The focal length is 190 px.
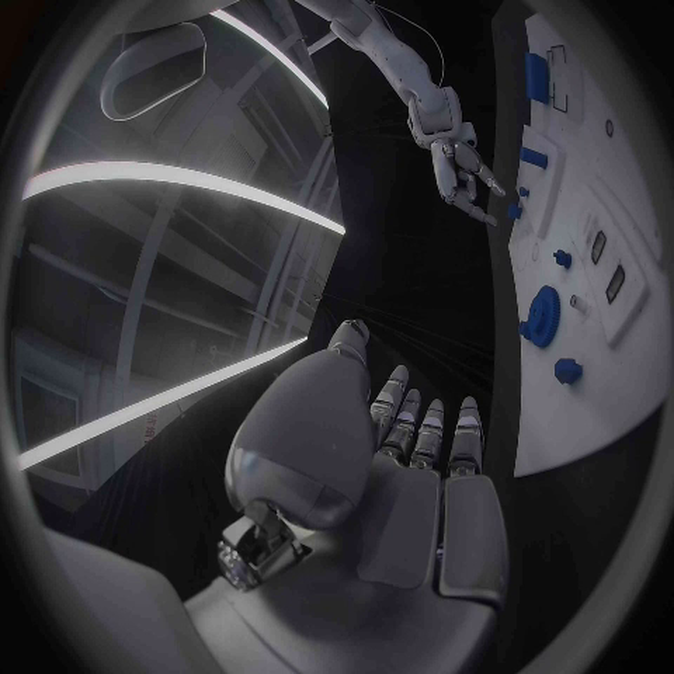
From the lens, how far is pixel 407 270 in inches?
47.66

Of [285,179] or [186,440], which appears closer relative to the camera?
[186,440]

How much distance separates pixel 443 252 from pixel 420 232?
0.188 metres

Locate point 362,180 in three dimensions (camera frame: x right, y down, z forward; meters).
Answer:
(0.168, -0.940, 1.228)

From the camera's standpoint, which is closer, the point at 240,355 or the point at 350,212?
the point at 350,212

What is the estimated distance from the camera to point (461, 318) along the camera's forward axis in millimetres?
981

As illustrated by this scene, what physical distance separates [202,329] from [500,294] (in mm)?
2460

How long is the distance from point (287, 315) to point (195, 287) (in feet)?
3.661

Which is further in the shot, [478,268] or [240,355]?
[240,355]

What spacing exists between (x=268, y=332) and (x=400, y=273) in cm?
163.5

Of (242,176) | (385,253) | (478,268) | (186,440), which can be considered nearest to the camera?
(186,440)

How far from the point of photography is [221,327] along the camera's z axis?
6.447ft

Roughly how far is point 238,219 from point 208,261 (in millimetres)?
543

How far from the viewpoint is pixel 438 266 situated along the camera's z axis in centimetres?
108.1

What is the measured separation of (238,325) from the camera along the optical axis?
2.081 m

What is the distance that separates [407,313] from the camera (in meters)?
1.160

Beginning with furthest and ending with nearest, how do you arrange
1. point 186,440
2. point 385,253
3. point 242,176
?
point 242,176
point 385,253
point 186,440

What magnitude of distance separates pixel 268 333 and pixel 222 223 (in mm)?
1181

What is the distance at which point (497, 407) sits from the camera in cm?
23.4

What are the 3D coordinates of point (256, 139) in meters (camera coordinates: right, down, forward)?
(-1.092, -2.054, 1.808)

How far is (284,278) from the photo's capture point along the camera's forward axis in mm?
2202

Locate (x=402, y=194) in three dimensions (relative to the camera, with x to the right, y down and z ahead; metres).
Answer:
(0.416, -0.772, 1.102)

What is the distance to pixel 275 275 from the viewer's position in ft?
7.173
